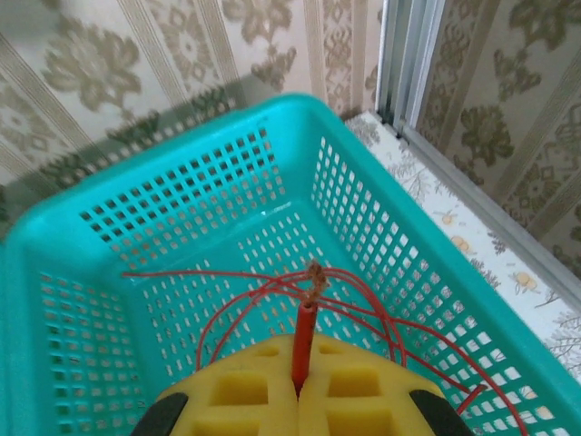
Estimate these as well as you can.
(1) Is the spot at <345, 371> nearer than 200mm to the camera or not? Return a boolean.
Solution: True
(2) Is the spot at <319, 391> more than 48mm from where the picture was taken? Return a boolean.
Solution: True
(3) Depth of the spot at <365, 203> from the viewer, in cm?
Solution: 26.5cm
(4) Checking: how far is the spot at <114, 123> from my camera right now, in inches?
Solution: 11.9in
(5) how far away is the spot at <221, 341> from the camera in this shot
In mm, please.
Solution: 293mm
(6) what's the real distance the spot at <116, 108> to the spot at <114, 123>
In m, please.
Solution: 0.014m
